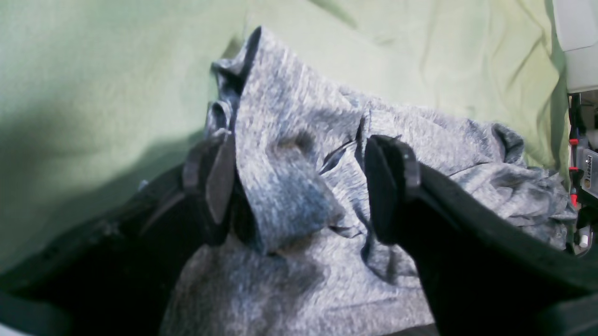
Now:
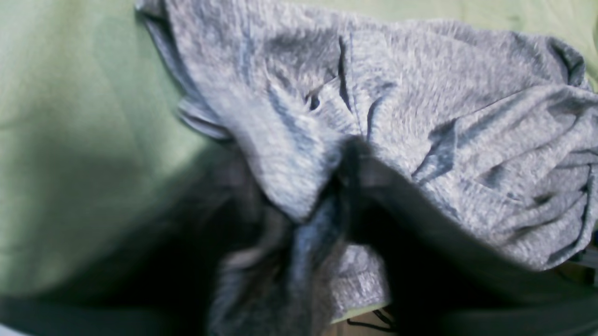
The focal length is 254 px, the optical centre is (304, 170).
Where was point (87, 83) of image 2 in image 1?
[167, 120]
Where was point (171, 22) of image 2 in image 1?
[246, 80]
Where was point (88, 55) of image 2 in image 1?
[172, 96]
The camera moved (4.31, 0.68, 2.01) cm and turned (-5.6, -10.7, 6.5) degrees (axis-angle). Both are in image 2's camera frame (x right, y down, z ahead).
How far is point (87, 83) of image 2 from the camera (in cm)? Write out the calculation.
Match in image 1: (167, 120)
Lens distortion: small
Without the rotation = (167, 120) rotated by (5.6, 10.7, -6.5) degrees = (215, 111)
Disparity in x = 215 - 87 = 128 px
Pixels from centre = 215 - 304 = -89 px
Depth = (focal length × move right - pixels from centre × move ahead) / disparity = (254 × 4.31 - (-89) × 2.01) / 128 = (1094.74 - (-178.89)) / 128 = 1273.63 / 128 = 10.0 cm
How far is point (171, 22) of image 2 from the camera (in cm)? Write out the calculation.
Match in image 1: (246, 80)
Lens distortion: small
Without the rotation = (246, 80) rotated by (5.6, 10.7, -6.5) degrees = (282, 59)
Disparity in x = 282 - 171 = 111 px
Pixels from centre = 282 - 304 = -22 px
Depth = (focal length × move right - pixels from centre × move ahead) / disparity = (254 × 4.31 - (-22) × 2.01) / 111 = (1094.74 - (-44.22)) / 111 = 1138.96 / 111 = 10.3 cm
